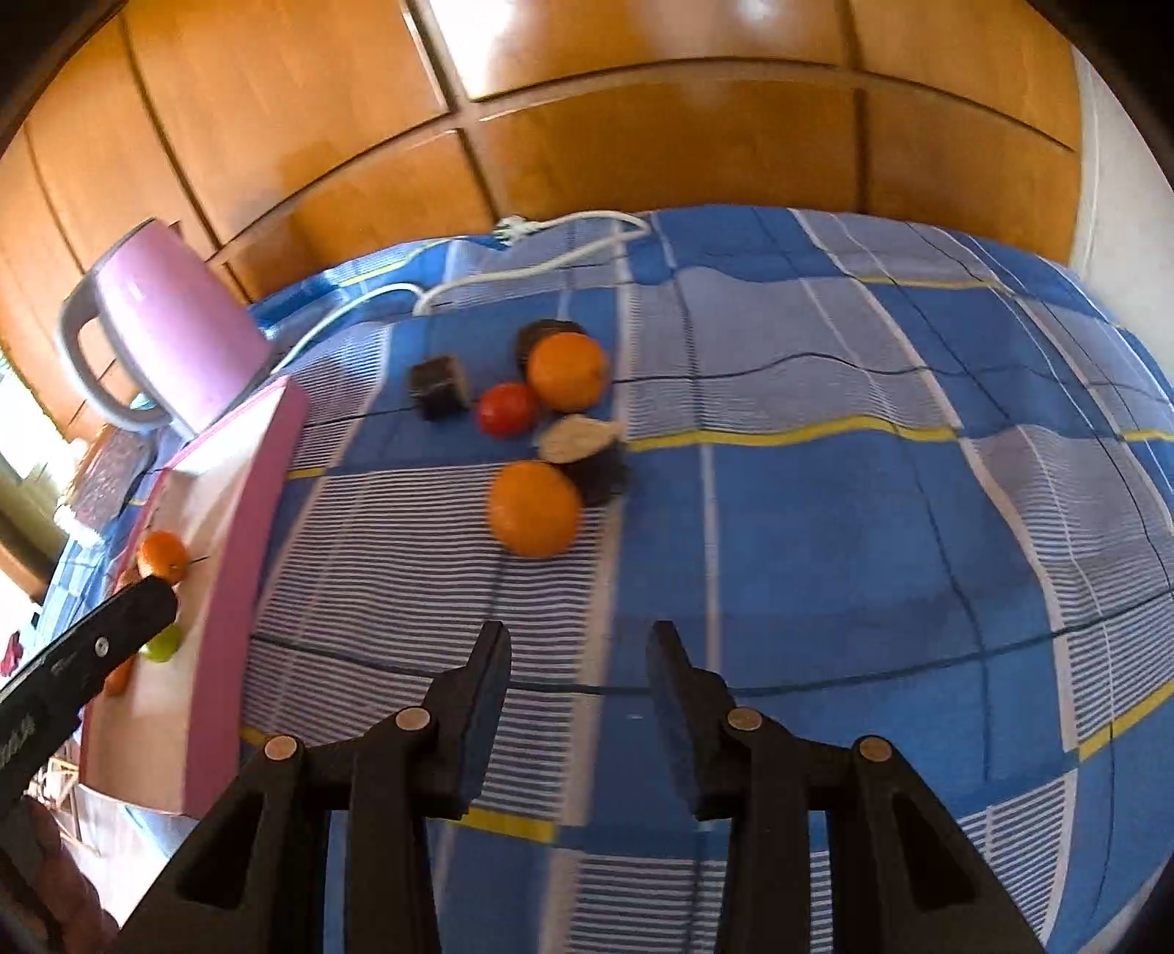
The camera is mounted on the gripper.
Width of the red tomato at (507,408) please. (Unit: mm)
Roughly 29 mm.

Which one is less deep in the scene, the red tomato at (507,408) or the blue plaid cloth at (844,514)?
The blue plaid cloth.

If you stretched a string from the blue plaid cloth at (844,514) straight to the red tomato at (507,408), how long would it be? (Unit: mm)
Roughly 150 mm.

